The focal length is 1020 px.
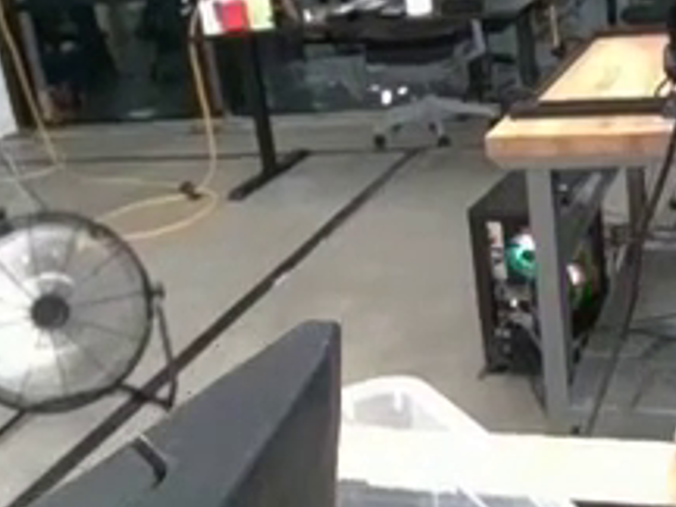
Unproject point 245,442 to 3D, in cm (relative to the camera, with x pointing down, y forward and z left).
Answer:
(1.4, 7.7, 0.7)

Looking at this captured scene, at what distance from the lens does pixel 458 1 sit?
4501 millimetres

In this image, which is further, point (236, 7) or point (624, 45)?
point (236, 7)

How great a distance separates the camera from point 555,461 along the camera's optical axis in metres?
0.873

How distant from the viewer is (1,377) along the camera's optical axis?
2960 mm

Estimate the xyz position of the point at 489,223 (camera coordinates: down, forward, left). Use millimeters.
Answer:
(-80, 2629, -401)

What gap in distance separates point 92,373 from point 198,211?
169.8cm

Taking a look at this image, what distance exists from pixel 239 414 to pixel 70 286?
9.859ft

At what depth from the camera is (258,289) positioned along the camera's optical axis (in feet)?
11.875

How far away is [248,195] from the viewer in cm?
472.9

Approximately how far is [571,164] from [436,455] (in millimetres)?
1341

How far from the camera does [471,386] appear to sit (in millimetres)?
2675

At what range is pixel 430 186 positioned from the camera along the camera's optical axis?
443.6cm

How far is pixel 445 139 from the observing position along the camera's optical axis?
16.760 feet

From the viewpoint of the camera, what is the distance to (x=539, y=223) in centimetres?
208.6

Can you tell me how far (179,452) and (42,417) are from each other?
10.285 ft

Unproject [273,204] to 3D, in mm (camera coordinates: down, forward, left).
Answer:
(-221, 4557, 271)

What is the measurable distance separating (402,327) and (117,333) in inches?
32.68

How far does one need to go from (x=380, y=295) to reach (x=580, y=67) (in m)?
1.132
